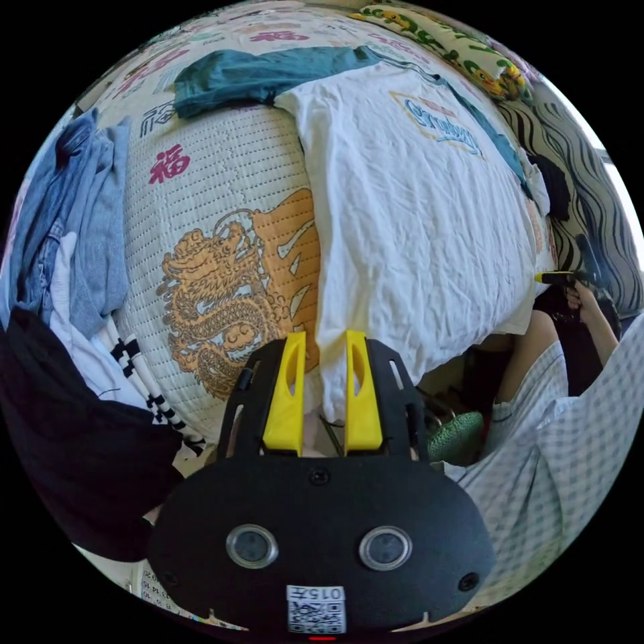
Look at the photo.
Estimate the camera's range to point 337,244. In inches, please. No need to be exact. 6 inches
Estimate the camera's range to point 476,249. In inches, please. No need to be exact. 8 inches
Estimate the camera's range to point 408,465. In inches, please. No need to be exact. 2 inches
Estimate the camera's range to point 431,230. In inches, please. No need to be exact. 7 inches
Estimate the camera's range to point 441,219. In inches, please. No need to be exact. 7 inches
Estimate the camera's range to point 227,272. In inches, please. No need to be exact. 6 inches
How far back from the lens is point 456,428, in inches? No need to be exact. 12 inches
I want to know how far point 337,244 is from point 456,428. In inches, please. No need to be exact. 16 inches
